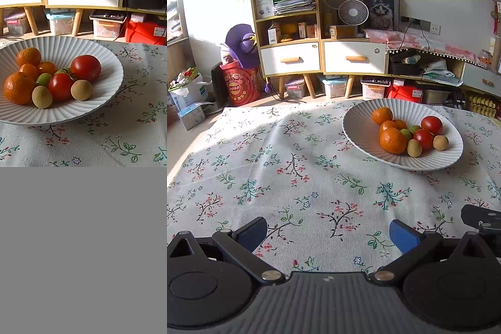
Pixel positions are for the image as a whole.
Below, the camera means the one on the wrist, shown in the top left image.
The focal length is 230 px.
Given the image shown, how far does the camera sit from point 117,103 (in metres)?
0.29

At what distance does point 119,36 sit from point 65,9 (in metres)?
0.32

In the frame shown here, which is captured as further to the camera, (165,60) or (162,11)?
(162,11)

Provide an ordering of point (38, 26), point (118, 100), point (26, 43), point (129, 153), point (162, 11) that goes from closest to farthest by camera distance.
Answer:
point (129, 153)
point (118, 100)
point (26, 43)
point (162, 11)
point (38, 26)

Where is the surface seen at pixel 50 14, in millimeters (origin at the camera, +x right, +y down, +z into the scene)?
(-174, -379, 1190)

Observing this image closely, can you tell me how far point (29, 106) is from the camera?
272 mm

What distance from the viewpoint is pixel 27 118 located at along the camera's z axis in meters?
0.23

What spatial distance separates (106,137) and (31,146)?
0.08 m

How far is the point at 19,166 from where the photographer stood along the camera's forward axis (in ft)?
0.70

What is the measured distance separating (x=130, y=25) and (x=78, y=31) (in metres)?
0.28

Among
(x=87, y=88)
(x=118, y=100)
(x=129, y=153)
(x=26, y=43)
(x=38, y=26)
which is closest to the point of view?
(x=129, y=153)

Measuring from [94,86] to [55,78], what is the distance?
0.169 ft

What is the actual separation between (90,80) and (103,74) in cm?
2.4

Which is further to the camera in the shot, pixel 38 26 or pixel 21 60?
pixel 38 26

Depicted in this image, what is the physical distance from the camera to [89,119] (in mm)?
273

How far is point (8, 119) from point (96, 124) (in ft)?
0.33

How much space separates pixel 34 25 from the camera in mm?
1214

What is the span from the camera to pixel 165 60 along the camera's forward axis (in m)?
0.38

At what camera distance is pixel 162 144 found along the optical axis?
0.759 feet

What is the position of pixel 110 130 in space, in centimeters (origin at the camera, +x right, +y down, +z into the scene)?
(3.1, 5.3, 25.6)

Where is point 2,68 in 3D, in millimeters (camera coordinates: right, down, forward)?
(-120, -26, 327)

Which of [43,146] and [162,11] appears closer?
[43,146]

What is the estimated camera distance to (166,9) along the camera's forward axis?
3.395ft
